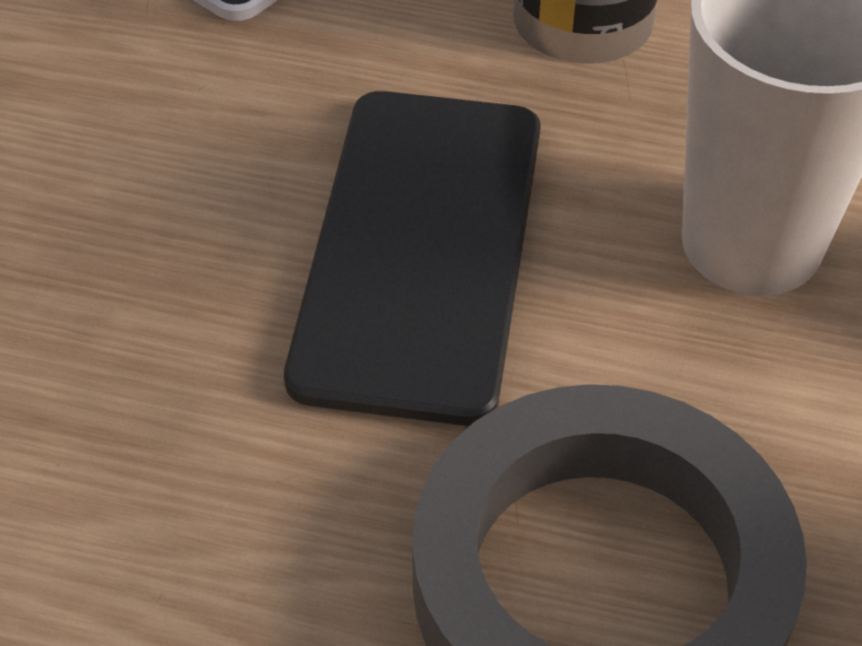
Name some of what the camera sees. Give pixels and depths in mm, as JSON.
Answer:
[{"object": "phone", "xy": [417, 260], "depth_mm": 545}]

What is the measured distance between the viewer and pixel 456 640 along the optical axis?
0.436m

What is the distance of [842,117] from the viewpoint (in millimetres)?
471

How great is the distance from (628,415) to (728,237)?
0.081m

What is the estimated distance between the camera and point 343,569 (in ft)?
1.566

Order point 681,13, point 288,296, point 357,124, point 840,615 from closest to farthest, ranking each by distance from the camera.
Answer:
point 840,615, point 288,296, point 357,124, point 681,13

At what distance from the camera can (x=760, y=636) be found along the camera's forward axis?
0.437m

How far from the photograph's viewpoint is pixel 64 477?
49.7cm

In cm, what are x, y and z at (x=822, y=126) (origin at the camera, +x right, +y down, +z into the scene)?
(11.7, -5.9, 47.3)

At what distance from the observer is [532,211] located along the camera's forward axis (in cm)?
57.2

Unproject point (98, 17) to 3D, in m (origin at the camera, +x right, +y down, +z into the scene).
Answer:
(-0.134, -0.123, 0.638)

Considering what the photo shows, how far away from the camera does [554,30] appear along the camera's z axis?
61.4 cm

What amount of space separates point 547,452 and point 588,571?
0.038 meters

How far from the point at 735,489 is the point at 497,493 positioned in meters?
0.071

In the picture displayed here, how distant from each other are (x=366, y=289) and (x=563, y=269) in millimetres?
71

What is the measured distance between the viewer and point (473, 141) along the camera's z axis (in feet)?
1.911

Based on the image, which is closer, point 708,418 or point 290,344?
point 708,418

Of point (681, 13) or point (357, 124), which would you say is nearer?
point (357, 124)
